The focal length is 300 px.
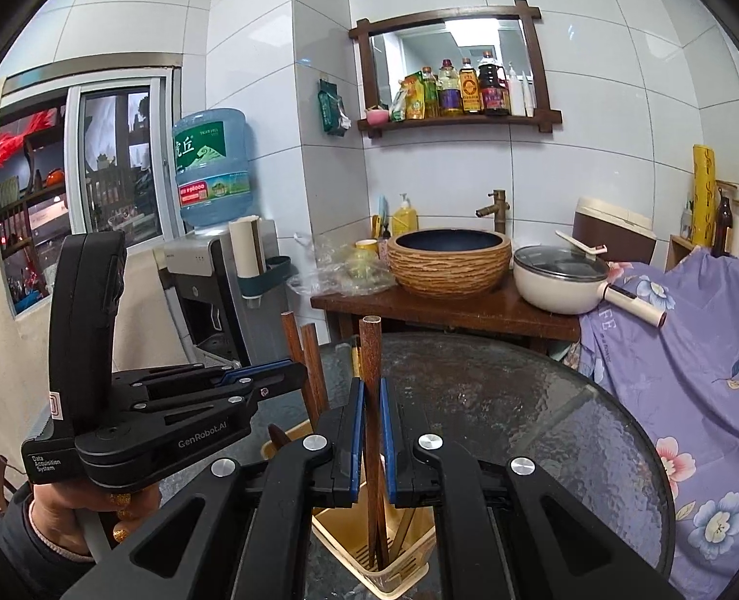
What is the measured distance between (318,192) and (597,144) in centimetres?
101.6

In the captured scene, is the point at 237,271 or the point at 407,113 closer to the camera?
the point at 237,271

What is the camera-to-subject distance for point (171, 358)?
0.950 metres

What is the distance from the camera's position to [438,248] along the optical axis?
1.007 metres

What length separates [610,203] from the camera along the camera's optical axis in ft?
2.548

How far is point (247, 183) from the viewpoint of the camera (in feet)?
2.887

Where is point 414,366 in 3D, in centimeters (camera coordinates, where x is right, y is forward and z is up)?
(8.7, 56.0, -12.7)

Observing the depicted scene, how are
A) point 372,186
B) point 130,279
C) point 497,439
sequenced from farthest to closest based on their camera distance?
1. point 372,186
2. point 130,279
3. point 497,439

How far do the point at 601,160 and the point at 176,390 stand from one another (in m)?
1.241

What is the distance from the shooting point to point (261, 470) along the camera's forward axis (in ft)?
0.230

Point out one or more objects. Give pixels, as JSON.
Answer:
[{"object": "holder", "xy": [374, 558]}, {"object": "water dispenser", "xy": [213, 272]}]

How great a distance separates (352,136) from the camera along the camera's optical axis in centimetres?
104.1

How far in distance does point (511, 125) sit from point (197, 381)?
1.147 m

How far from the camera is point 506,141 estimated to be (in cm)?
88.2

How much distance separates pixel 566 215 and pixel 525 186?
187 millimetres

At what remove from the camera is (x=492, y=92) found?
0.734m

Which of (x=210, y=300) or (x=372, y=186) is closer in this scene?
(x=210, y=300)

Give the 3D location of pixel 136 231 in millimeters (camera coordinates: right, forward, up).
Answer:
(-858, 834, 258)
